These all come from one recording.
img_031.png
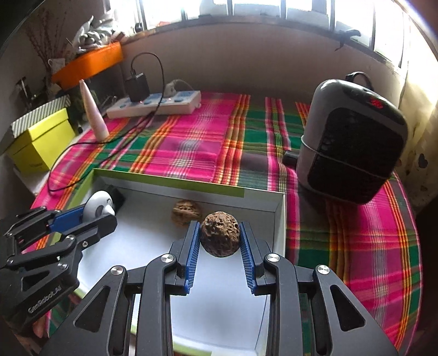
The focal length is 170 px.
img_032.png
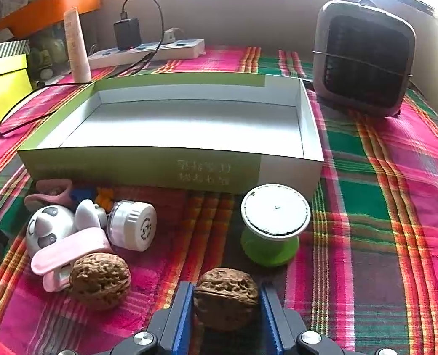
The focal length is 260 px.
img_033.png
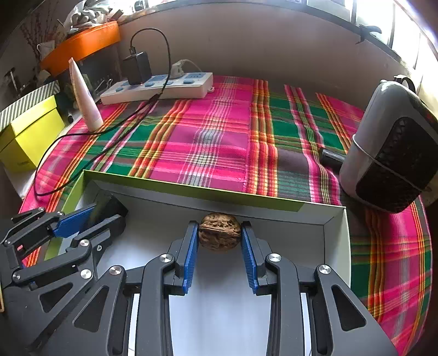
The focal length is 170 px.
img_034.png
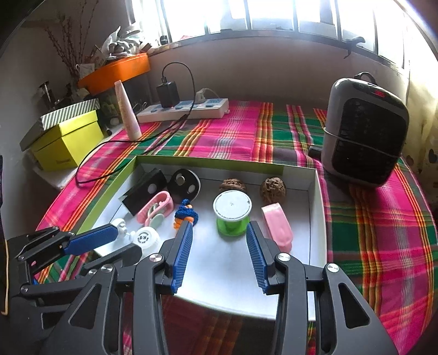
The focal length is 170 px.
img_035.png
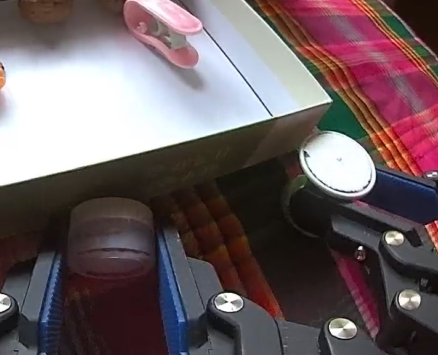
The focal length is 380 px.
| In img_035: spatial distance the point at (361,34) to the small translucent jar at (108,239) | 28.5 centimeters |
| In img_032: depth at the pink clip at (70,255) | 11.3 centimeters |
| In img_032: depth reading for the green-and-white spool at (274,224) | 11.6 centimeters |
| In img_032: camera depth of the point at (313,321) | 10.6 centimeters |
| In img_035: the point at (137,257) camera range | 10.3 centimeters |
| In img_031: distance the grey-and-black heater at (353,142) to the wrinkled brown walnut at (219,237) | 13.9 centimeters |
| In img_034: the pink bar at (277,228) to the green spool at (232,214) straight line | 4.0 centimeters |
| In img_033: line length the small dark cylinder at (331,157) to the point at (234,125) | 13.2 centimeters |
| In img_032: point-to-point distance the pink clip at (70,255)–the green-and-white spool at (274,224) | 10.4 centimeters |
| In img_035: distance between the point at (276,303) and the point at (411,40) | 32.5 centimeters |
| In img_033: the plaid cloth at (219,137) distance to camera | 19.6 centimeters |
